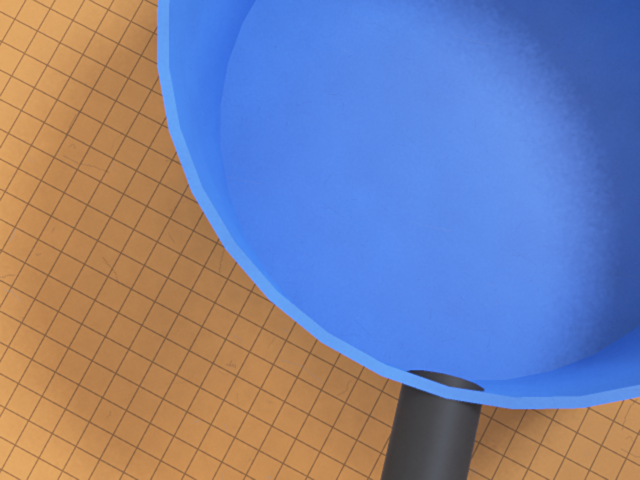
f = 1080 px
The surface at (x=222, y=228): more than 500 mm from the lens or not?
No.

The surface at (x=569, y=404): more than 180 mm from the lens or not?
Yes.

The surface at (x=581, y=195): more than 200 mm from the lens or not?
Yes.

The surface at (x=592, y=351): more than 550 mm from the lens or not?
No.

The surface at (x=315, y=91): more than 200 mm from the lens or not?
Yes.

The surface at (x=266, y=9): more than 270 mm from the lens or not?
Yes.

What's the 3D distance the surface at (x=145, y=43) to the surface at (x=569, y=404)? Answer in a sentence.
The vector from the surface at (x=145, y=43) to the surface at (x=569, y=404) has a length of 217 mm.

How far away from the viewer does the surface at (x=145, y=43) sit? Answer in a sentence.
Along the camera's viewing axis, the surface at (x=145, y=43) is 404 mm out.

